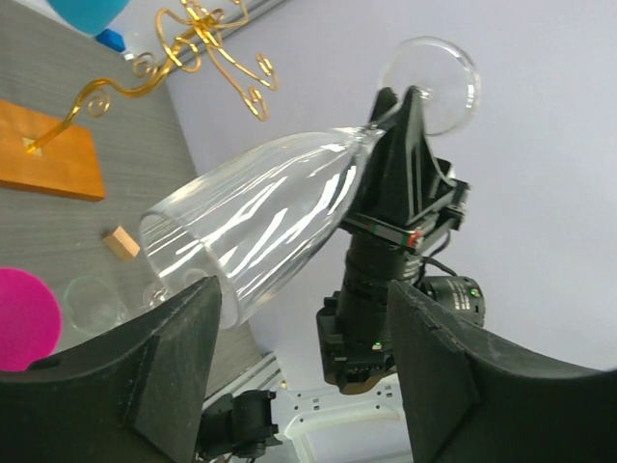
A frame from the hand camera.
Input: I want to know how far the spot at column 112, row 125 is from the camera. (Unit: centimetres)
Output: 75.6 cm
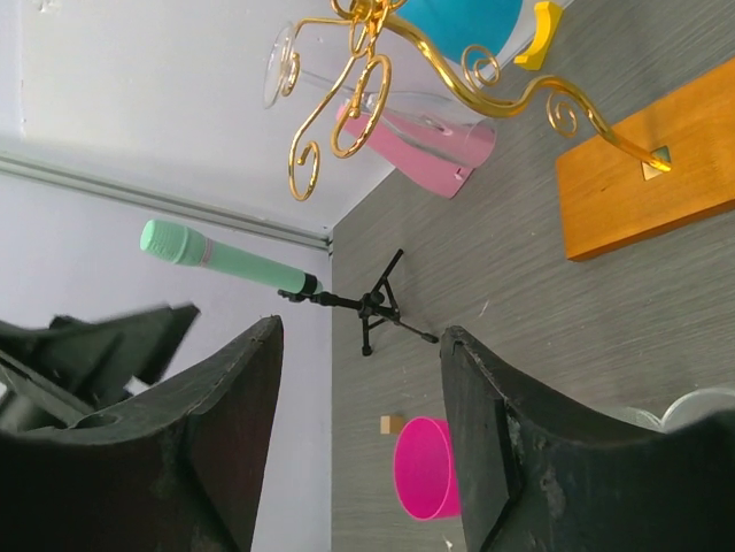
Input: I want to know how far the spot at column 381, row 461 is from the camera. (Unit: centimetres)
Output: 76.1 cm
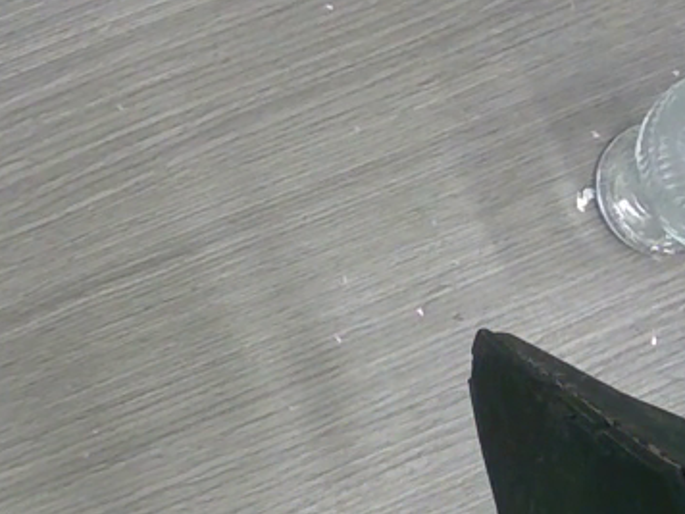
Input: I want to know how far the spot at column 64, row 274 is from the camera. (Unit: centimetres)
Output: 32.0 cm
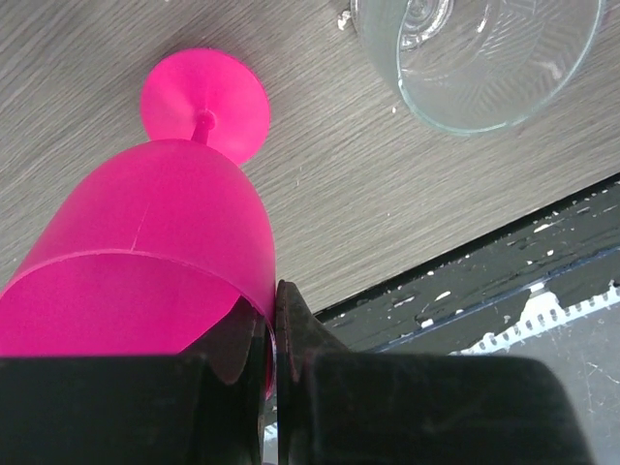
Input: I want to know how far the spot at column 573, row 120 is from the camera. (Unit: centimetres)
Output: 28.5 cm
